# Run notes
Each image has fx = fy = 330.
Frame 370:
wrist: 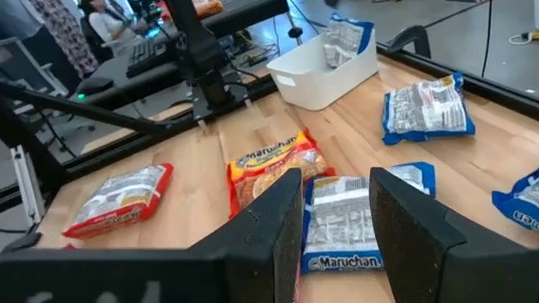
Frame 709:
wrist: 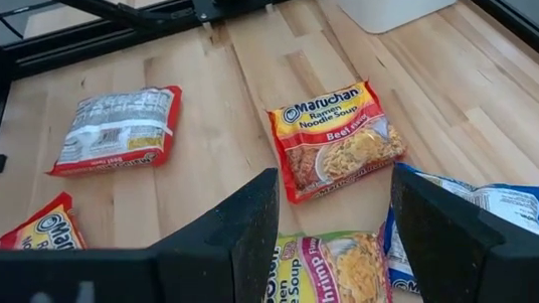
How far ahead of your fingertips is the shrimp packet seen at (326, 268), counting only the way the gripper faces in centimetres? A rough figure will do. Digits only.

11

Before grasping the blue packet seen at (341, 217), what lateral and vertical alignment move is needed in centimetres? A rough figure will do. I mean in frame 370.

2 to the right, 15 down

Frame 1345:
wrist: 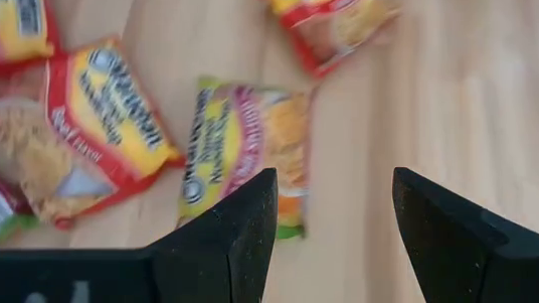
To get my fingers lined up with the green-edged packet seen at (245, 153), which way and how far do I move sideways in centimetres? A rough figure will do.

6 to the left

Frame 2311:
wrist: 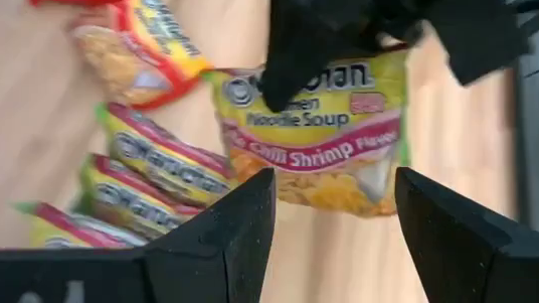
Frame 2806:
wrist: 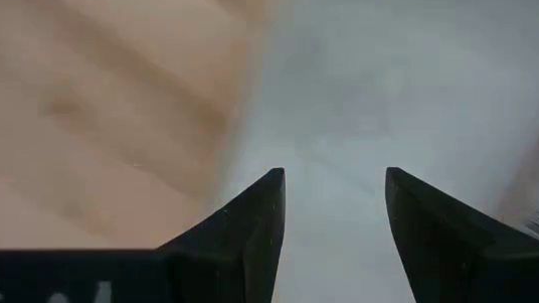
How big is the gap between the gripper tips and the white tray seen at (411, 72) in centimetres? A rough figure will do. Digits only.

8

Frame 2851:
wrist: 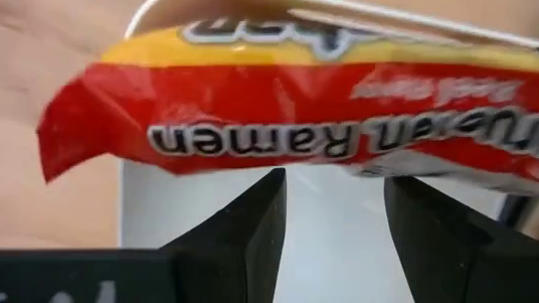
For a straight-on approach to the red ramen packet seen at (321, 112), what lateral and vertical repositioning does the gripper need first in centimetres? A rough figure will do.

1 to the left, 4 up

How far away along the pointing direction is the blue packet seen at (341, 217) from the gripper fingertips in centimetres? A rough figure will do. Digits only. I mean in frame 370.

17

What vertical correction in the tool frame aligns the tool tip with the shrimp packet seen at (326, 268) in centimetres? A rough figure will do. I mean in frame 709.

15 down

